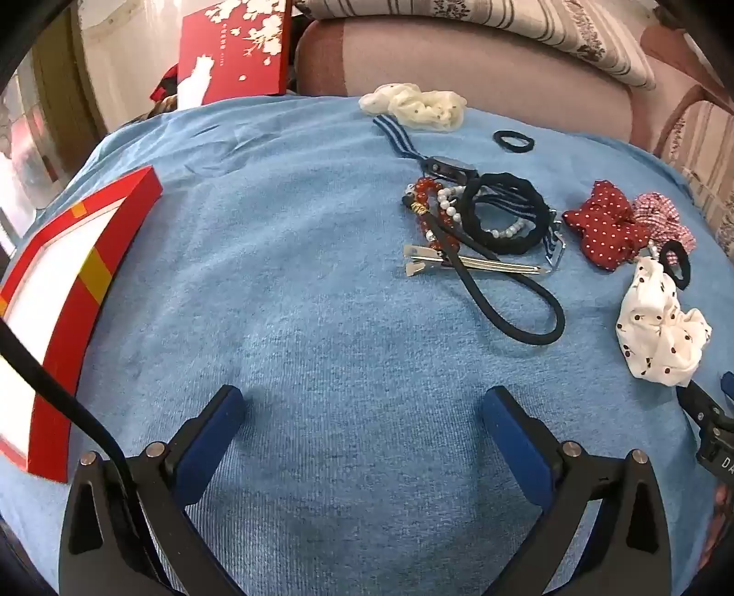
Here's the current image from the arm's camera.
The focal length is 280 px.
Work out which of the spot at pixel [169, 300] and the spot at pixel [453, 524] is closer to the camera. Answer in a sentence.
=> For the spot at pixel [169, 300] versus the spot at pixel [453, 524], closer to the camera is the spot at pixel [453, 524].
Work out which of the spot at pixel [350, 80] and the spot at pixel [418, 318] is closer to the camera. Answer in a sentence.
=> For the spot at pixel [350, 80] versus the spot at pixel [418, 318], closer to the camera is the spot at pixel [418, 318].
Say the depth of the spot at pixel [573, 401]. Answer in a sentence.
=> The range from the camera to the spot at pixel [573, 401] is 96 mm.
